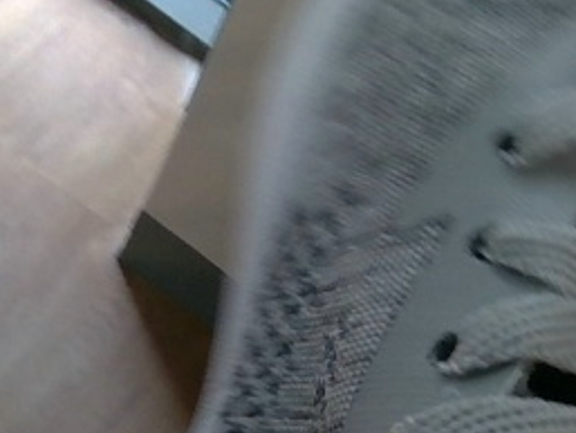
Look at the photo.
how far is the point at (539, 389) from the grey knit sneaker at (514, 214) in real life
A rough figure will do.
2 cm
how far is the point at (426, 243) from the point at (426, 189) in real life
A rough figure will do.
1 cm
how far is the point at (391, 5) from the point at (375, 288) in real life
A rough figure will do.
4 cm
how far is the point at (357, 25) from the point at (50, 395) in real life
A rough figure will do.
76 cm
distance from camera to the grey knit sneaker at (514, 214)? A rough figure will do.
10 cm
